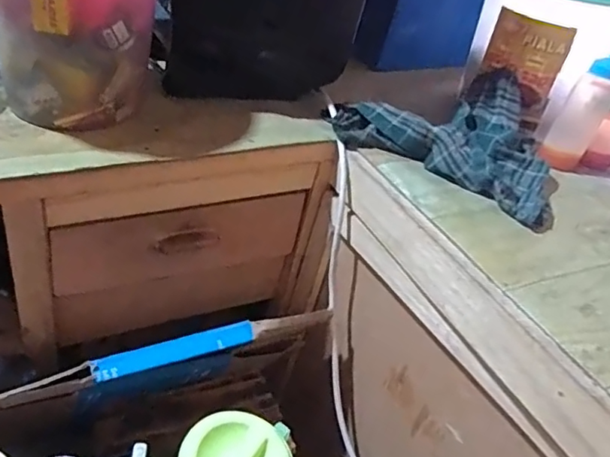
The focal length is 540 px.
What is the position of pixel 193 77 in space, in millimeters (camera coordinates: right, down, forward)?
(-174, -234, 799)

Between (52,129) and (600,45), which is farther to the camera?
(600,45)

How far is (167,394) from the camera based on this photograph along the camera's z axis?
874 mm

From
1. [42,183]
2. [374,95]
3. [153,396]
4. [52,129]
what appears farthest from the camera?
[374,95]

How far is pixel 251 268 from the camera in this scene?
3.115 feet

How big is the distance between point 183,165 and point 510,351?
1.491ft

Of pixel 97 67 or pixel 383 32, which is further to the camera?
pixel 383 32

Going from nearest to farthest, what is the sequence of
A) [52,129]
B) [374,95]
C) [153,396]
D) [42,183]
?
[42,183] → [52,129] → [153,396] → [374,95]

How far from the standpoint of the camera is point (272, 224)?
2.959ft

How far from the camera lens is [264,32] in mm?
784

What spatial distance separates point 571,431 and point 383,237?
1.027 ft

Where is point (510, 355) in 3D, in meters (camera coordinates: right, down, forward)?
(0.211, 0.133, 0.637)

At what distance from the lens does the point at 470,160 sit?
0.794 metres

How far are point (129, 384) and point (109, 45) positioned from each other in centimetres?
49.7

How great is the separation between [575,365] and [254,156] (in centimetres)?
45.4

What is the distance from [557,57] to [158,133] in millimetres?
608

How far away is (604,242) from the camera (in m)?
0.762

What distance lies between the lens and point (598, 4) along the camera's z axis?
895 millimetres

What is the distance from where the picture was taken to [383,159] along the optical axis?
0.812 m

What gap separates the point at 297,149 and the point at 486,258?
0.994 feet

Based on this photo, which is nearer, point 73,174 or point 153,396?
point 73,174

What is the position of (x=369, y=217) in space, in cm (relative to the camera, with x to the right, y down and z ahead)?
(8.8, -1.8, 81.8)

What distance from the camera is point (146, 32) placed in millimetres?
728
